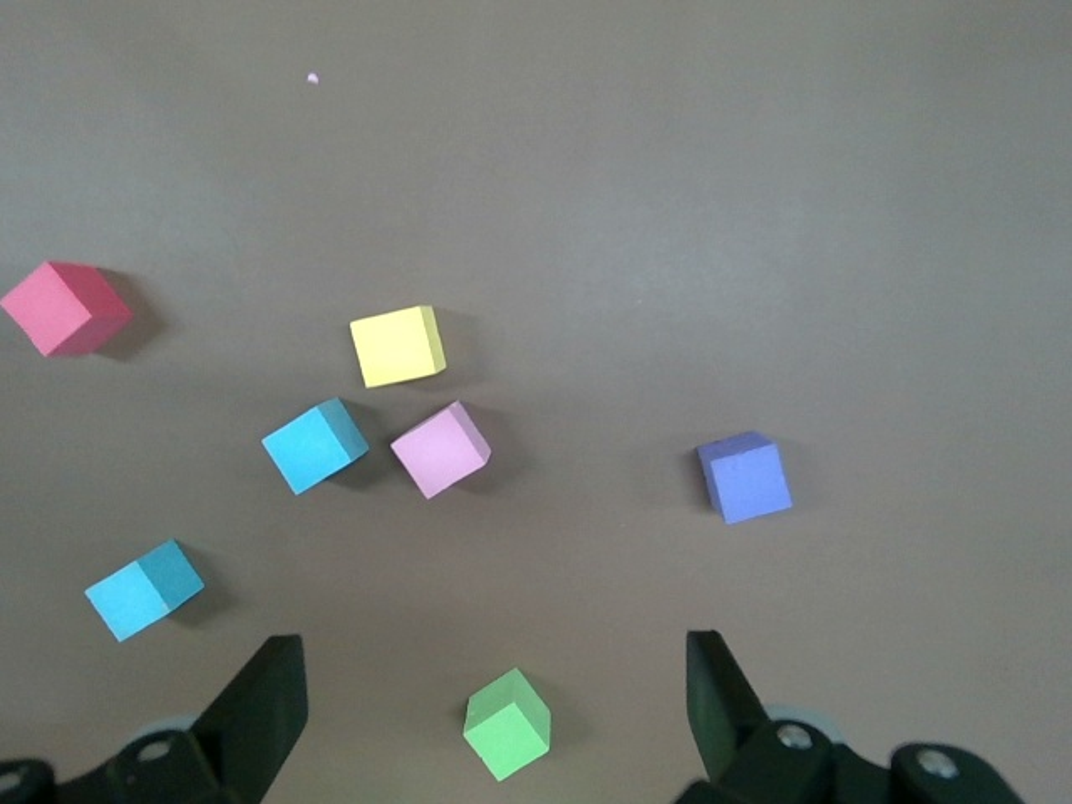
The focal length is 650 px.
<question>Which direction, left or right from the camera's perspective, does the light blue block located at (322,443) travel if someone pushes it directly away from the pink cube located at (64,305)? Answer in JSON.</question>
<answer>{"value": "right"}</answer>
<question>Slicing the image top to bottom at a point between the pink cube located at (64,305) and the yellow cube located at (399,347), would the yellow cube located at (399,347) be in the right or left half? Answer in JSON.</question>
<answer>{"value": "right"}</answer>
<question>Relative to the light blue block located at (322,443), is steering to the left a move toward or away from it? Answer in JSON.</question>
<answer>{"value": "toward"}</answer>
